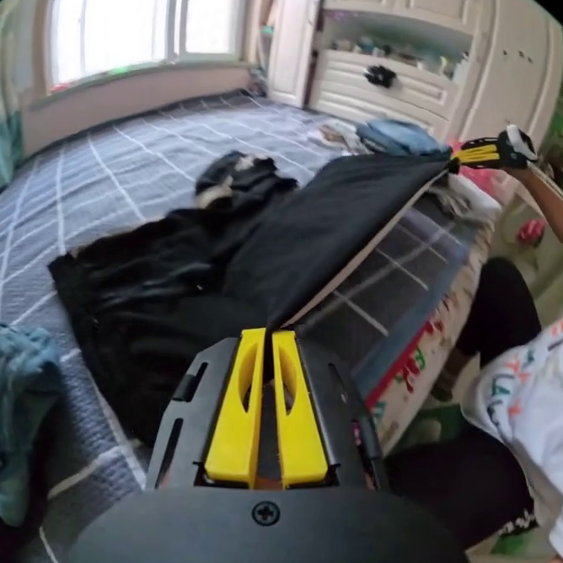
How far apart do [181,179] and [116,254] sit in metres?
0.372

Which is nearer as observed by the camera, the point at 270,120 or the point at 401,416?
the point at 401,416

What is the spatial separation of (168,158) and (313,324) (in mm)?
838

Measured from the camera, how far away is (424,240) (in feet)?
2.080

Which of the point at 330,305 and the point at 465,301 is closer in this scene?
the point at 330,305

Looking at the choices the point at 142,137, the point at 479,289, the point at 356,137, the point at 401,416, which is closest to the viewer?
the point at 401,416

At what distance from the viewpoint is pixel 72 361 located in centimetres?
25.2

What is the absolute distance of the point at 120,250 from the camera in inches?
15.45

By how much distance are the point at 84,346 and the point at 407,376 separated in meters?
0.499

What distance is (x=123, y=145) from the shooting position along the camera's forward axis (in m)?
0.951

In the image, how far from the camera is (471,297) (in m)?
0.545

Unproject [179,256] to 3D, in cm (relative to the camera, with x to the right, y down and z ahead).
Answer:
(-17.4, -4.8, 39.2)

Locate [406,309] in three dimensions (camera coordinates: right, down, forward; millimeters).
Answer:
(240, 46, 420)

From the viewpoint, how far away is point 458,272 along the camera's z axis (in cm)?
58.3

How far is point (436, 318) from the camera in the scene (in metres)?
0.433

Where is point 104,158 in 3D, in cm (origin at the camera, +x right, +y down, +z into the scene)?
(-76.2, -59.3, 82.2)

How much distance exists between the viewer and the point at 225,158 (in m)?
0.791

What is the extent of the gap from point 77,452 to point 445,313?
690 mm

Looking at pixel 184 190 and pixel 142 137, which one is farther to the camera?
pixel 142 137

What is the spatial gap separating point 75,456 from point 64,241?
492mm

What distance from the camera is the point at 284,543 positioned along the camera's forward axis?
3.0cm

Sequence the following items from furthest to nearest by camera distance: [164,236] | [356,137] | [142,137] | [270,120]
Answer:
[270,120], [142,137], [356,137], [164,236]

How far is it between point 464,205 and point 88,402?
4.125 ft
